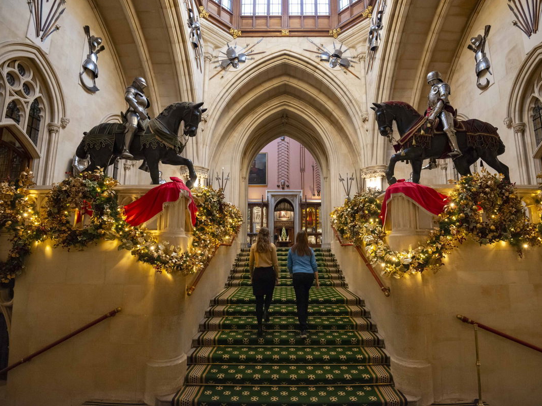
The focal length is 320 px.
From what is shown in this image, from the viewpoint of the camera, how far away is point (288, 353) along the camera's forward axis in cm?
390

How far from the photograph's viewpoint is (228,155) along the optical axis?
39.7 ft

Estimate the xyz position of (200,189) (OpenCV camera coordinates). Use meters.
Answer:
(-1.07, -0.21, 4.94)

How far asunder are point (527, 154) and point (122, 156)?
303 inches

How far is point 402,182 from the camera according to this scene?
12.8 ft

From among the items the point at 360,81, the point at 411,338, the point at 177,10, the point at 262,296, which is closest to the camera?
the point at 411,338

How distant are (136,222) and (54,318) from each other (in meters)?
1.42

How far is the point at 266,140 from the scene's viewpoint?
14.6 metres

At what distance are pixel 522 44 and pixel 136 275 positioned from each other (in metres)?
8.25

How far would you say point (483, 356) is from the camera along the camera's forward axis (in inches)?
137

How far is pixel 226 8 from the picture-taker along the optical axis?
1232 cm

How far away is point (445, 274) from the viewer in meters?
3.61

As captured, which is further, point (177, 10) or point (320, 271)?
point (177, 10)

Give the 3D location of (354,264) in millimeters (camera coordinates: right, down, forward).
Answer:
(1519, 1120, 5780)

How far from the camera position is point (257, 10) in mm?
12656

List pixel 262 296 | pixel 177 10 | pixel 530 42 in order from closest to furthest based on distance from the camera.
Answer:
pixel 262 296 < pixel 530 42 < pixel 177 10

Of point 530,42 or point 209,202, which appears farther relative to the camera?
point 530,42

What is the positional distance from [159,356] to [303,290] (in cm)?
181

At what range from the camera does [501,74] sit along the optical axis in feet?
23.2

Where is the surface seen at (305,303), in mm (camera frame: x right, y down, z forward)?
(453, 1305, 4126)

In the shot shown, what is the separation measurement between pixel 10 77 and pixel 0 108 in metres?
0.68

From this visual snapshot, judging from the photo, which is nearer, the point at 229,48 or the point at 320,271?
the point at 320,271

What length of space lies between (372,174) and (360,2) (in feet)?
21.5
